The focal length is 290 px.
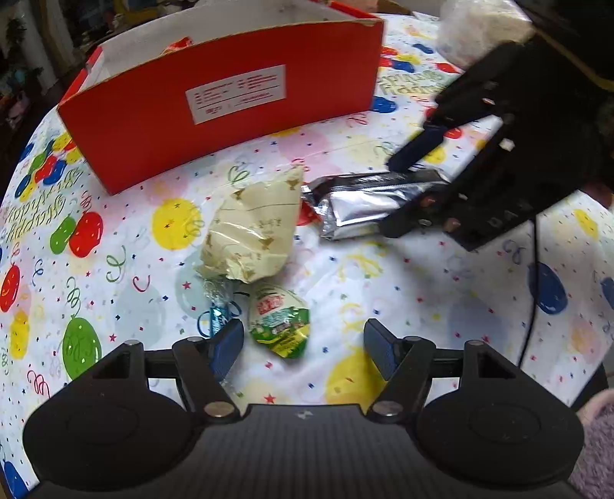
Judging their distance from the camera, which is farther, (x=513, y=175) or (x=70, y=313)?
(x=70, y=313)

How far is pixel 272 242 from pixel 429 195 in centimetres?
8.8

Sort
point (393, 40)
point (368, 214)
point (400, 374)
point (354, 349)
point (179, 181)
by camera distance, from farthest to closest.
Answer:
point (393, 40) > point (179, 181) > point (368, 214) > point (354, 349) > point (400, 374)

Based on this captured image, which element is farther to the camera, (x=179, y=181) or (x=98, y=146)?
(x=179, y=181)

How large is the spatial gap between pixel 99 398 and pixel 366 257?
0.563 ft

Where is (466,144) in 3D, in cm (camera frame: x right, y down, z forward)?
(17.4, -11.9, 25.5)

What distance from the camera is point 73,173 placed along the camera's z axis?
24.5 cm

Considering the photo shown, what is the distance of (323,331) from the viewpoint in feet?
0.551

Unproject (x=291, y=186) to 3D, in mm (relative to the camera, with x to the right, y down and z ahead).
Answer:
(-7, -38, 153)

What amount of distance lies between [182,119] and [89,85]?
0.412 feet

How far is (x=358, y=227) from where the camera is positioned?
0.622 ft

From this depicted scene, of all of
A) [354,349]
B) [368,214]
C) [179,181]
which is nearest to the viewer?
[354,349]

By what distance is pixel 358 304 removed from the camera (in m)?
0.176

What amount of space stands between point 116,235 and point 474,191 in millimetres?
250

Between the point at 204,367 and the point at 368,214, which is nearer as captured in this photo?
the point at 204,367

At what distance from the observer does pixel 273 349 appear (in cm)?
15.2

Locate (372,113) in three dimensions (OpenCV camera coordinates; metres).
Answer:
(0.072, -0.151, 0.273)

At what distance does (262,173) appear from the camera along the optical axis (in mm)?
230

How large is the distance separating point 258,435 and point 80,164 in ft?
1.185

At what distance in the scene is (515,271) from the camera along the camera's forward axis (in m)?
0.183

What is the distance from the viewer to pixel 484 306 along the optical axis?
171 millimetres

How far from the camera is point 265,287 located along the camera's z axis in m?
0.168

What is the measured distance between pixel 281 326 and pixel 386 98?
28.6cm
